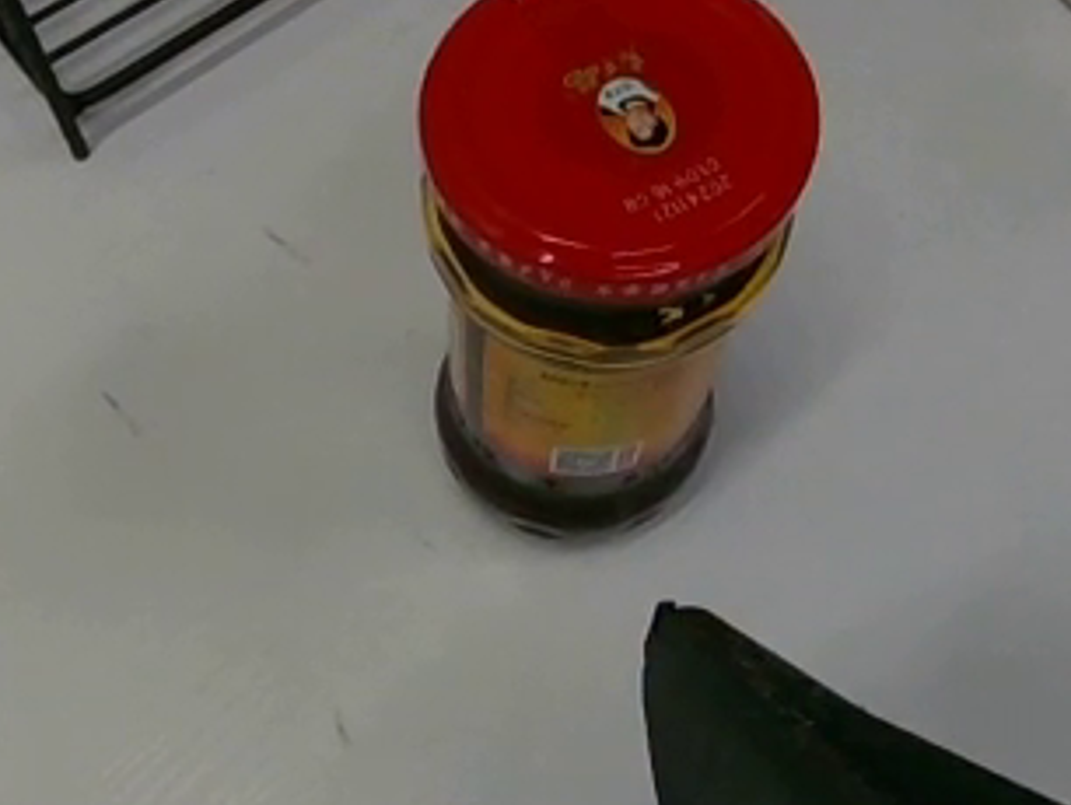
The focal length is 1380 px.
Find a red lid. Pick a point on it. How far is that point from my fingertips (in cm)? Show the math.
Where the fingertips would meet: at (294, 632), depth ≈ 14.9 cm
Red lid: at (617, 113), depth ≈ 22.4 cm
Ahead = object depth − fingertip depth = 22.4 − 14.9 = 7.5 cm
Right of the fingertips ≈ 5.0 cm
Down from the fingertips ≈ -7.6 cm
Total distance = √(ahead² + right² + down²) = √(7.5² + 5.0² + (-7.6)²) = 11.8 cm
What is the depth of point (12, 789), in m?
0.33
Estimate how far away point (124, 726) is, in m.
0.33
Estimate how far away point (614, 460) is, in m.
0.29
